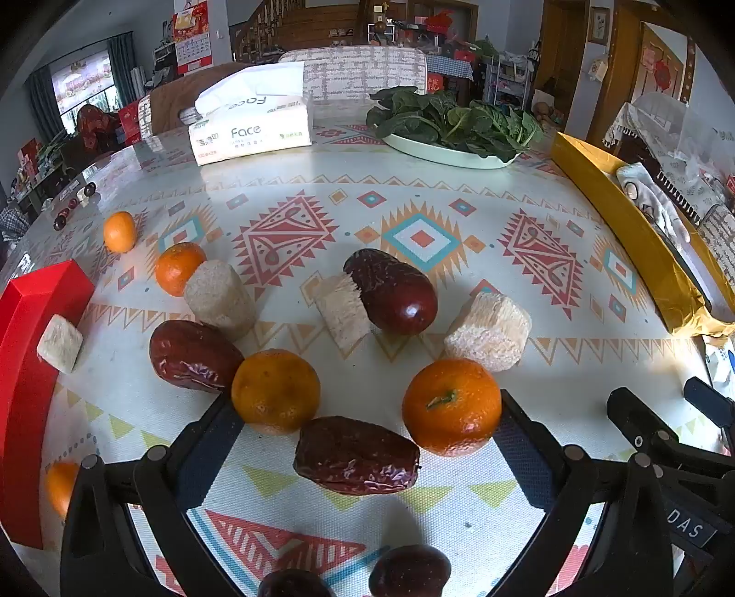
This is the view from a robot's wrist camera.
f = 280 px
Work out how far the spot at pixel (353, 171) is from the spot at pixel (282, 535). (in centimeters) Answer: They're about 26.5cm apart.
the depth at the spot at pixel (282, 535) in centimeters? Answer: I'd say 8.1cm.
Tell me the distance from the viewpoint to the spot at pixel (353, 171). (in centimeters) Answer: Maybe 23.5cm.
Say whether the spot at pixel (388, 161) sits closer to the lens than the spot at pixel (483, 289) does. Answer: nope
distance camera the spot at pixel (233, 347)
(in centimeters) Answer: That's 11.0cm.
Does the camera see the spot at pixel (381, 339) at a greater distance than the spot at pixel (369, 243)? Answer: nope
